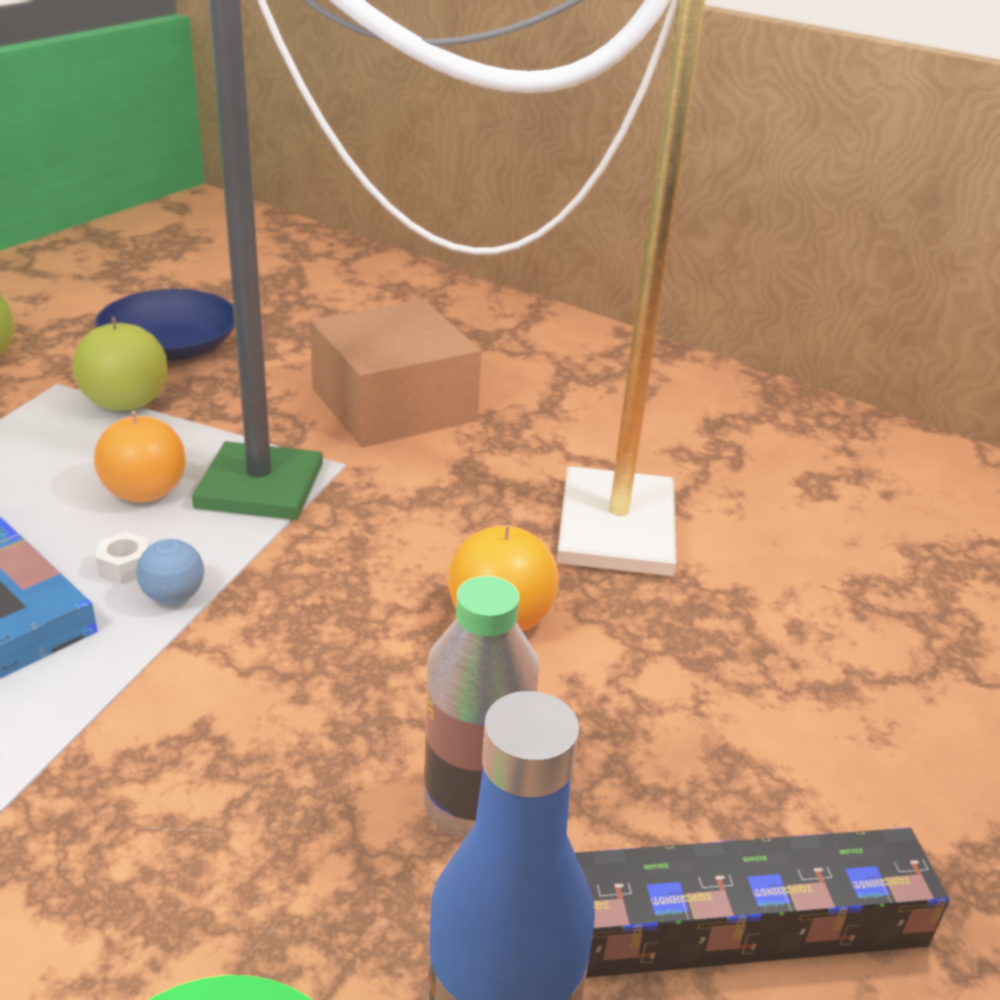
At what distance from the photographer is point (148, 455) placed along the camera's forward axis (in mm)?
808

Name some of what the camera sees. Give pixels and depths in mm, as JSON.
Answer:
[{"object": "bottle", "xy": [516, 869], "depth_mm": 380}, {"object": "nut", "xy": [120, 557], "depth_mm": 760}]

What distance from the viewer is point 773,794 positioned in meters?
0.648

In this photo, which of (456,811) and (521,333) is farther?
(521,333)

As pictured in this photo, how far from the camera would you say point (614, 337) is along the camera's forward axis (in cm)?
112.1

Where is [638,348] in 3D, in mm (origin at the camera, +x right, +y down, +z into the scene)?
(92, -101, 761)

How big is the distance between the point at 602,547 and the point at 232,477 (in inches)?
11.02

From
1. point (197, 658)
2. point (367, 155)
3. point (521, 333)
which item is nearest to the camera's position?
point (197, 658)

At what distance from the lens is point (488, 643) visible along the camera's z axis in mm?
550

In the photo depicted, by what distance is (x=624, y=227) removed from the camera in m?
1.100

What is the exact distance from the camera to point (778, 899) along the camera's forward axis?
0.543 meters

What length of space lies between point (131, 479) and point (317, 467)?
0.139m

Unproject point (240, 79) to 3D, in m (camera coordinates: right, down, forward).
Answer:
(-0.157, -0.255, 0.692)

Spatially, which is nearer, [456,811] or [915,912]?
[915,912]

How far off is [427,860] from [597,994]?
0.365ft

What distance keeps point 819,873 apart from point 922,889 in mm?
49

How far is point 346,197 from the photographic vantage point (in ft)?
4.221

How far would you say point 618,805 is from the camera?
635mm
